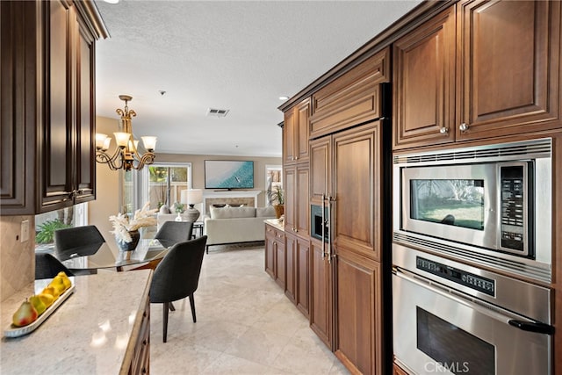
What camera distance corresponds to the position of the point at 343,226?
6.89 feet

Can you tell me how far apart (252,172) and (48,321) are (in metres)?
8.84

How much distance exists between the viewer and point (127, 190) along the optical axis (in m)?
5.68

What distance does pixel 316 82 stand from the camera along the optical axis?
259 cm

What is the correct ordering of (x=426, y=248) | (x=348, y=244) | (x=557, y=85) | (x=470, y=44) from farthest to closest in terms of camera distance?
1. (x=348, y=244)
2. (x=426, y=248)
3. (x=470, y=44)
4. (x=557, y=85)

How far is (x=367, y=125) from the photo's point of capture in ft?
6.00

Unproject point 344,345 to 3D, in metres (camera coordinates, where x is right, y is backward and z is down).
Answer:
(0.48, -2.10, 1.20)

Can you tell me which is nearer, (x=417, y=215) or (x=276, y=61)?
(x=417, y=215)

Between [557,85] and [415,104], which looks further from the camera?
[415,104]

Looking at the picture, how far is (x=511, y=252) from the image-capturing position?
1096mm

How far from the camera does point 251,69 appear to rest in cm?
240

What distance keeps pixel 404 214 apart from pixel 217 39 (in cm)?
166

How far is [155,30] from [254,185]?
828 cm

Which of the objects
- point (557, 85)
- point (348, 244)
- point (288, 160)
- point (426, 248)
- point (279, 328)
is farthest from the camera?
point (288, 160)

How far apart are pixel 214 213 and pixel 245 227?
69cm

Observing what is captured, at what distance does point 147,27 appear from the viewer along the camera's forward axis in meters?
1.74

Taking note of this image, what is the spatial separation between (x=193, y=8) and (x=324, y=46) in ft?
2.99

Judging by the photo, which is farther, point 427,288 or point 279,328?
point 279,328

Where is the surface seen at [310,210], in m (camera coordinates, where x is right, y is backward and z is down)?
(0.28, -2.66, 0.22)

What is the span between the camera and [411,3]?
58.3 inches

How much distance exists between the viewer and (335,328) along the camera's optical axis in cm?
221

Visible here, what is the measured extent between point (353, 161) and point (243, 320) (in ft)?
6.83

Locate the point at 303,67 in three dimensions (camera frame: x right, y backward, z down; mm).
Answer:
(189, -2332, -1014)
